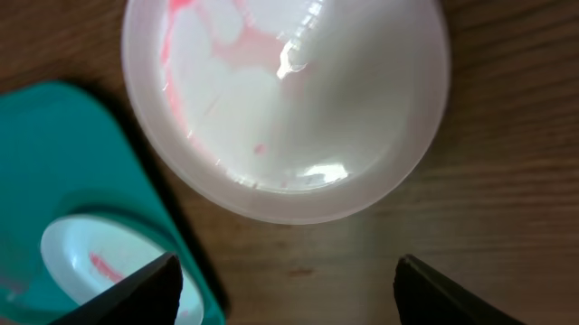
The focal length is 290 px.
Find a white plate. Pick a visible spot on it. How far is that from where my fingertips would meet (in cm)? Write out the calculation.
Where the fingertips would meet: pixel (286, 269), depth ≈ 9.5 cm
White plate: pixel (288, 89), depth ≈ 18.5 cm
Ahead = object depth − fingertip depth = 18.5 − 9.5 = 9.0 cm
Right of the fingertips ≈ 0.1 cm
Down from the fingertips ≈ -8.0 cm
Straight-line distance = √(ahead² + right² + down²) = √(9.0² + 0.1² + (-8.0)²) = 12.0 cm
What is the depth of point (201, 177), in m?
0.22
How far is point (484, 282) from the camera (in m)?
0.23
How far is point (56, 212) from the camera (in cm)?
30.3
